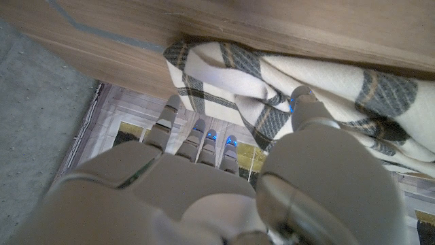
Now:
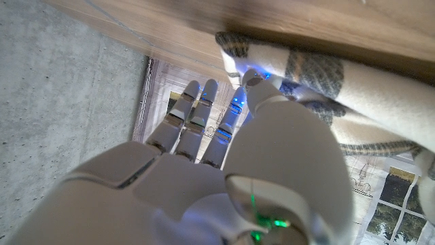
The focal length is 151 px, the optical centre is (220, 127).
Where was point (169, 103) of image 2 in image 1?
[117, 137]
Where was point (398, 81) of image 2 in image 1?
out of view
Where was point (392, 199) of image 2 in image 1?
out of view
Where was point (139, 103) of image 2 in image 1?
[73, 139]
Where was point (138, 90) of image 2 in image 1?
[76, 122]
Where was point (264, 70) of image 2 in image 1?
out of view
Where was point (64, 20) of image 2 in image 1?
out of view
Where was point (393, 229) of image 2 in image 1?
out of view
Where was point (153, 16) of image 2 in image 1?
out of view
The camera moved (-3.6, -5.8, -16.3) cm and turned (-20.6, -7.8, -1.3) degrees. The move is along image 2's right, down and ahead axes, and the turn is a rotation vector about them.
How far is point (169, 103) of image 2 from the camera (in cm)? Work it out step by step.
Match in image 1: (117, 137)
Lens distortion: small
With the camera's turn undone = (117, 137) rotated by (20.6, 7.8, 1.3) degrees = (142, 81)
Shift in x = 142 - 169 = -27 px
Pixels from centre = 142 - 220 = -78 px
Depth = (focal length × move right - pixels from centre × move ahead) / shift = (151 × (-3.6) - (-78) × (-16.3)) / (-27) = (-543.6 - 1271.4) / (-27) = -1815 / (-27) = 67.2 cm
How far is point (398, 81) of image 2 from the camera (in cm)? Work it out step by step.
Match in image 1: out of view, so can't triangulate
Estimated depth ≈ 9.9 cm
